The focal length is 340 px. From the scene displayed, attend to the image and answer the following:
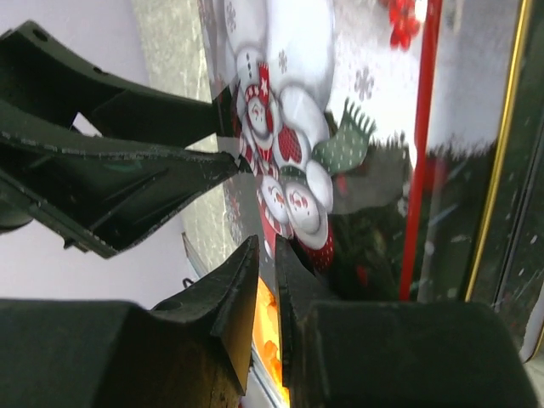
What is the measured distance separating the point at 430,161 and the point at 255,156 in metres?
0.099

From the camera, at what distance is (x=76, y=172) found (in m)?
0.159

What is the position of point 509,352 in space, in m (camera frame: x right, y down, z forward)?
(0.022, 0.014, 0.031)

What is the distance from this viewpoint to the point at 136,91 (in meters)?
0.198

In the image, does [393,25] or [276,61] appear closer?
[393,25]

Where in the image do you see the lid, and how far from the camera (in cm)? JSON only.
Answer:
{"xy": [340, 127], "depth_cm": 8.4}

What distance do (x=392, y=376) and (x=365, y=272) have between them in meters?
0.063

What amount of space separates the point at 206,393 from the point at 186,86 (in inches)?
17.16

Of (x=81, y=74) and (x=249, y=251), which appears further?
(x=81, y=74)

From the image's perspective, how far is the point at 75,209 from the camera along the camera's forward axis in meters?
0.162

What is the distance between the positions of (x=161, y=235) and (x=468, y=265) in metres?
0.832

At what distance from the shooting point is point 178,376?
0.177 feet

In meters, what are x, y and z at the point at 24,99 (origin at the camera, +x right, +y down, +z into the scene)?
(-0.131, -0.053, 0.170)

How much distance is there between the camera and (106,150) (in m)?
0.153

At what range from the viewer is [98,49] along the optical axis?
0.621 metres

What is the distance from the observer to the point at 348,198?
0.296 feet

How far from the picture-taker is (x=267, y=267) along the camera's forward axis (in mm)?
192

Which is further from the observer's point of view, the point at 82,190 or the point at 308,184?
the point at 82,190
